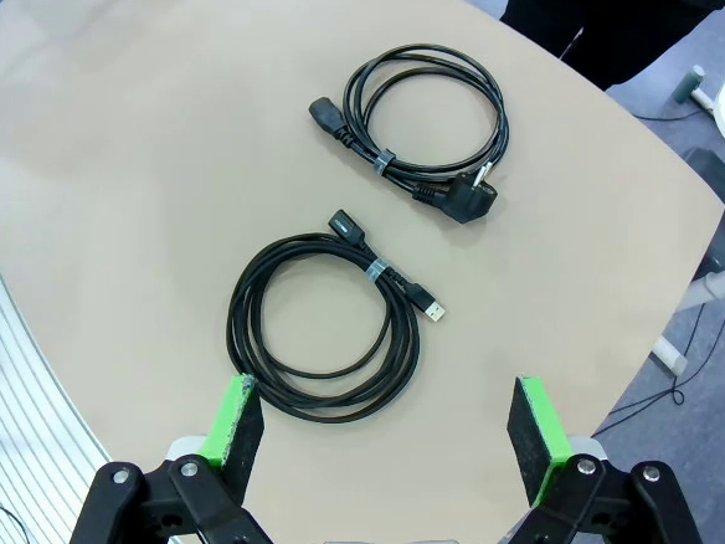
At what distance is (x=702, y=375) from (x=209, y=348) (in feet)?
4.638

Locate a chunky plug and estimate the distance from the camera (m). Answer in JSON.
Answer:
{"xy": [469, 199], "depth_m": 0.346}

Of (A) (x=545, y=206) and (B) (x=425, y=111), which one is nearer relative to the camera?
(A) (x=545, y=206)

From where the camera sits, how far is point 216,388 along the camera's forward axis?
363 millimetres

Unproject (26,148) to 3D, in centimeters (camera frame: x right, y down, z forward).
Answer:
(-44.2, -16.2, 45.7)

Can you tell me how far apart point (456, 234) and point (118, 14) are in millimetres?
556

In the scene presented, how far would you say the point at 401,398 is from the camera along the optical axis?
0.348 m

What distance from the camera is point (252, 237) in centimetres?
39.2

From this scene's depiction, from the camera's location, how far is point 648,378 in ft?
3.656

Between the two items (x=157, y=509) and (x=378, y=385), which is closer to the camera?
(x=157, y=509)

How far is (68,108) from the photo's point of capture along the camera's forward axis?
0.462 m

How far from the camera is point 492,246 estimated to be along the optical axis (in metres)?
0.369

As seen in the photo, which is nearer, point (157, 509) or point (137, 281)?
point (157, 509)

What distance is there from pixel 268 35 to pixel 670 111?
155.3 cm

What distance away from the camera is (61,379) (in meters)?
0.377

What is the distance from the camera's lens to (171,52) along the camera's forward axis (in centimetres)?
46.0

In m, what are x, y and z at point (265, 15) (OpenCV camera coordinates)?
(-0.115, -0.299, 0.458)

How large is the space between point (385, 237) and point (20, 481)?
48.9 centimetres
